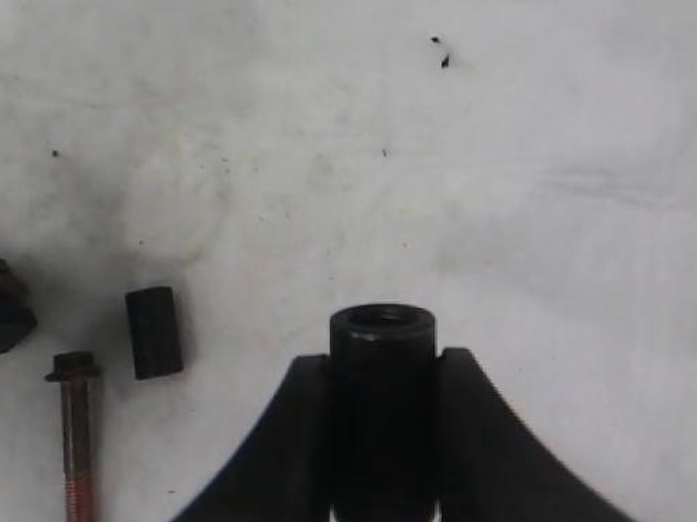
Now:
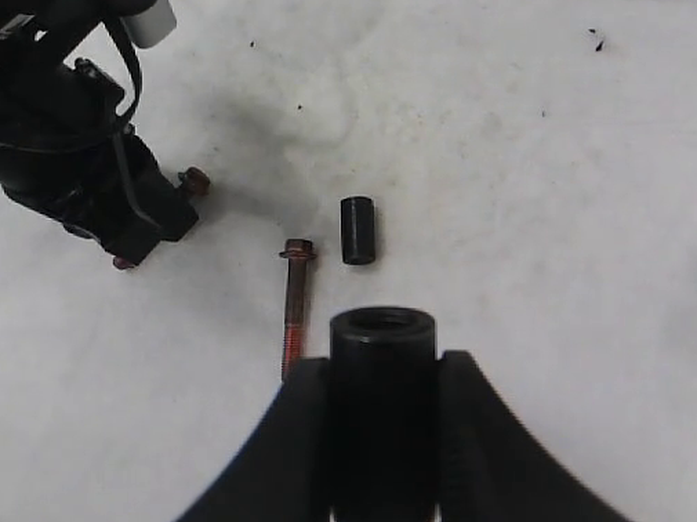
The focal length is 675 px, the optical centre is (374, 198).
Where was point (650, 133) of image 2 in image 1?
[515, 173]
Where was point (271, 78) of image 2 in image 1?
[5, 113]
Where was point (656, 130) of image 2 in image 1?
[521, 169]
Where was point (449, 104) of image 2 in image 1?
[262, 143]
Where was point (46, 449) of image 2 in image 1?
out of view
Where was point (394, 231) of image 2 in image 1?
[205, 324]
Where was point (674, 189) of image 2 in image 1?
[546, 245]
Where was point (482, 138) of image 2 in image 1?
[310, 189]
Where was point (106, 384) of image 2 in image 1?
out of view
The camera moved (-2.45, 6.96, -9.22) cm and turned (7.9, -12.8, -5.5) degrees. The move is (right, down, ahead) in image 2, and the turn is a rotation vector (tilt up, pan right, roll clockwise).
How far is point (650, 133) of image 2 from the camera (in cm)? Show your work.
Same point in image 1: (515, 173)
Lens distortion: small
Corrected for the turn = (515, 173) rotated by (-7.9, 12.8, 5.5) degrees = (682, 291)
Shift in y = 291 - 133 = 158 px
Pixels from centre = 291 - 198 = 93 px
Depth = (focal length * move down - pixels from centre * move ahead) / shift = (675 * 6.96 - 93 * (-9.22)) / 158 = (4698 - (-857.46)) / 158 = 5555.46 / 158 = 35.2 cm
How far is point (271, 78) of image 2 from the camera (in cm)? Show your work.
Same point in image 1: (5, 113)
Lens distortion: small
Corrected for the turn = (5, 113) rotated by (-7.9, 12.8, 5.5) degrees = (189, 185)
Shift in y = 185 - 78 = 107 px
Pixels from centre = 185 - 198 = -13 px
Depth = (focal length * move down - pixels from centre * move ahead) / shift = (675 * 6.96 - (-13) * (-9.22)) / 107 = (4698 - 119.86) / 107 = 4578.14 / 107 = 42.8 cm
